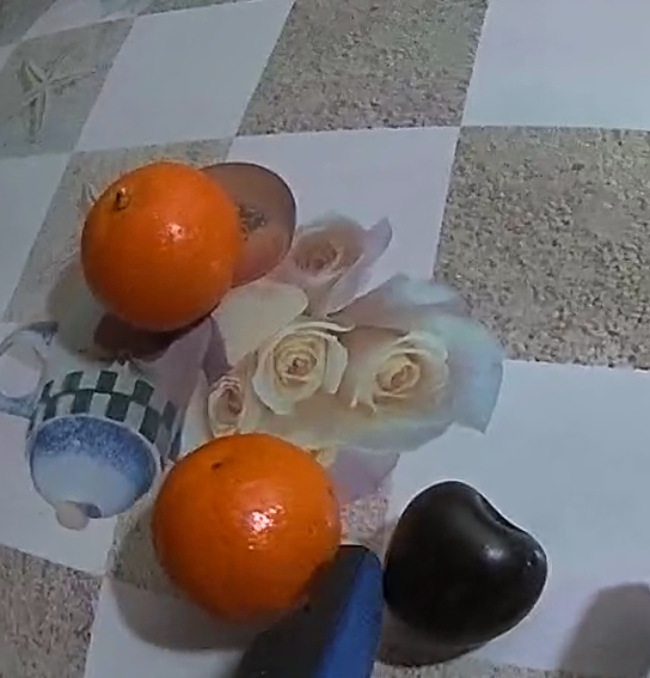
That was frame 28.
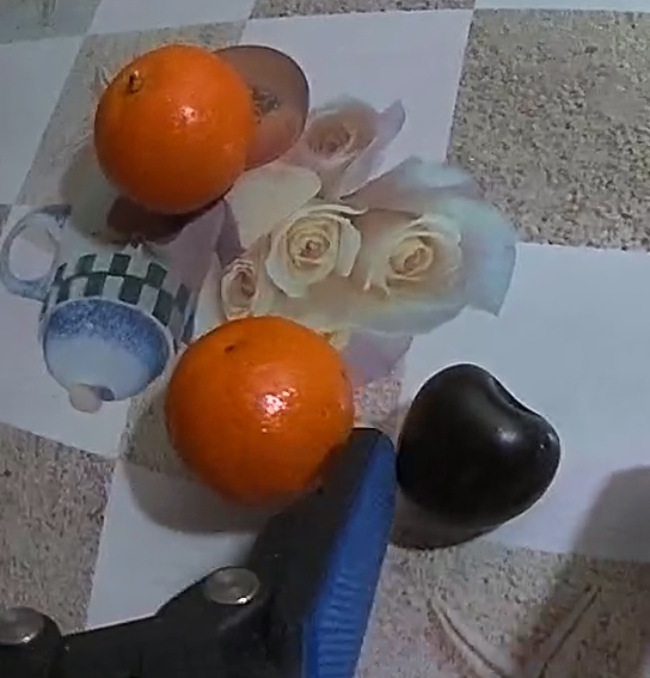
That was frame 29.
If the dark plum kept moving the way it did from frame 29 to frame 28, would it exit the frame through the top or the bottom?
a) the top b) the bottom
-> b
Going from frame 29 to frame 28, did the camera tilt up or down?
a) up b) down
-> a
